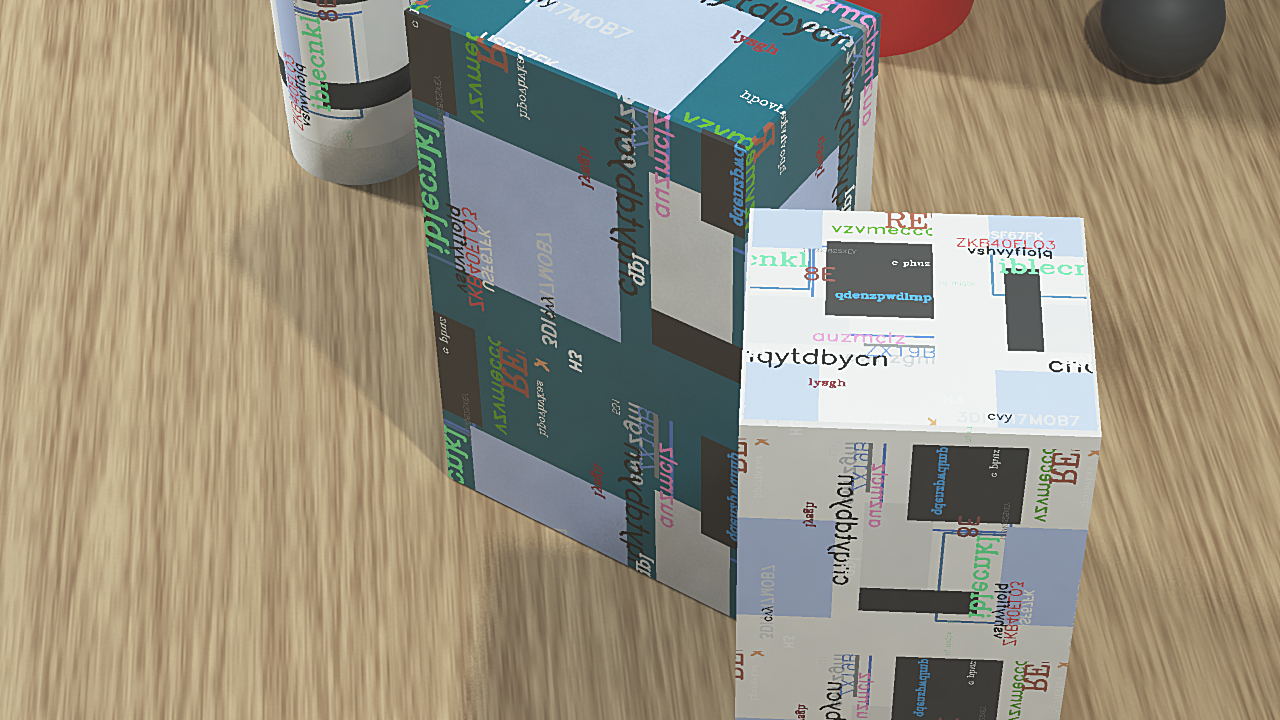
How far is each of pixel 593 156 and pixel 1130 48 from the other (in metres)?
0.28

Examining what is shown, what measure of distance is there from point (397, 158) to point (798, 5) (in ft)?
0.77

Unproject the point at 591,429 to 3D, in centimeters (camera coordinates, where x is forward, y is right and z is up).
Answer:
(69.9, -1.3, -1.8)

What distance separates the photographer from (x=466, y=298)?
0.69 m

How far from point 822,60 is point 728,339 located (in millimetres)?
71

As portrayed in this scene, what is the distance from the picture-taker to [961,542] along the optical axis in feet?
1.70

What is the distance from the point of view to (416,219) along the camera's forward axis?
2.729ft

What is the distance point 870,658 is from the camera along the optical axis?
54.3 centimetres

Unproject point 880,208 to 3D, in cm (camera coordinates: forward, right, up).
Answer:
(83.2, 7.5, 4.7)

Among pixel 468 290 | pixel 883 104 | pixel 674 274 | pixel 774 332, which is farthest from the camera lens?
pixel 883 104

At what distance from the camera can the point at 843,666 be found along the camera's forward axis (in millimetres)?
545

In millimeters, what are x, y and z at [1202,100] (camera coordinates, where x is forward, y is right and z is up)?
(867, 182, 84)

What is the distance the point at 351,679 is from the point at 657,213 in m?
0.16

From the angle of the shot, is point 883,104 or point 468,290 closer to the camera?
point 468,290

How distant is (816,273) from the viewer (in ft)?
1.73

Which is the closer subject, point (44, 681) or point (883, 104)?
point (44, 681)

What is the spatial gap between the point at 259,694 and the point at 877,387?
0.26m

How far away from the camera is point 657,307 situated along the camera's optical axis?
652mm

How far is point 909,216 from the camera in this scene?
53.8 centimetres

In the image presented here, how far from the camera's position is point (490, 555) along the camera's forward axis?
2.401 ft

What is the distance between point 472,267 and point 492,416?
5.3cm

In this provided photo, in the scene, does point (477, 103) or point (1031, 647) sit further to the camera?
point (477, 103)

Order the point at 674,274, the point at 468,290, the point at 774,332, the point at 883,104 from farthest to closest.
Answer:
the point at 883,104, the point at 468,290, the point at 674,274, the point at 774,332
